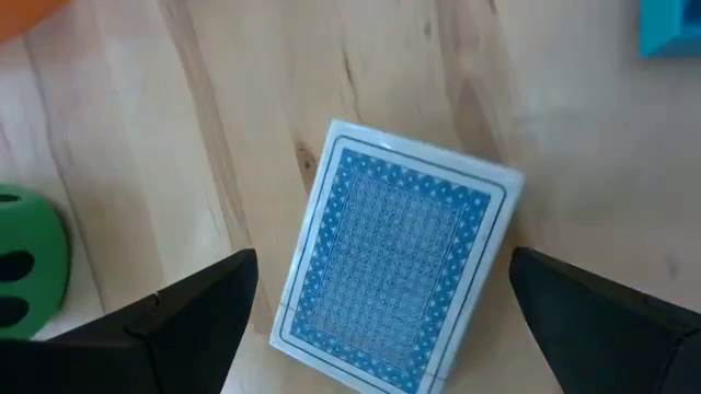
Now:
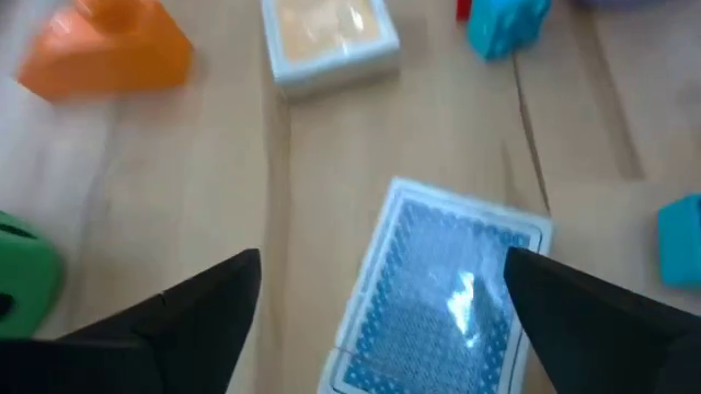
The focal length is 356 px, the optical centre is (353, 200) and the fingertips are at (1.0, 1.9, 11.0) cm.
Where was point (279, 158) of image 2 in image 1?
[192, 60]
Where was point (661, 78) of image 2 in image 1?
out of view
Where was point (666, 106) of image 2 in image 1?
out of view
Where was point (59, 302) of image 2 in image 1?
[75, 250]
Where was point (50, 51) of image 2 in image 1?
out of view
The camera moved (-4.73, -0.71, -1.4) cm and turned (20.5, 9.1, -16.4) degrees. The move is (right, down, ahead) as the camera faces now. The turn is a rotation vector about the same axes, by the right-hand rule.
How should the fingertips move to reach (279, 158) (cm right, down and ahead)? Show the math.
In image 1: (192, 60)
Lens distortion: small
Without the rotation = (192, 60) rotated by (-20.5, -9.1, 16.4) degrees = (167, 141)
Disparity in x = 167 - 279 = -112 px
Pixels from centre = 167 - 353 = -186 px
Depth = (focal length * move right - pixels from centre * move ahead) / disparity = (356 * (-4.73) - (-186) * (-1.4)) / (-112) = (-1683.88 - 260.4) / (-112) = -1944.28 / (-112) = 17.4 cm
Right of the camera = (x - centre x) * depth / focal length = (279 - 353) * 17.4 / 356 = -3.6 cm
Down from the camera = (y - centre y) * depth / focal length = (158 - 200) * 17.4 / 356 = -2.1 cm
Offset = (right, down, depth) - fingertips = (-3.6, -2.1, 17.4) - (1.0, 1.9, 11.0) = (-4.6, -4.0, 6.4) cm
Would closing now pinch that exact spot? no
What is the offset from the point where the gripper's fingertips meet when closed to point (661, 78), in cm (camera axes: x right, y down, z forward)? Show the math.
In image 1: out of view, so can't triangulate
Depth by eye ≈ 16.6 cm
Right of the camera ≈ 14.5 cm
Down from the camera ≈ -5.8 cm
Offset = (right, down, depth) - fingertips = (14.5, -5.8, 16.6) - (1.0, 1.9, 11.0) = (13.5, -7.7, 5.6) cm
Would closing now pinch that exact spot? no
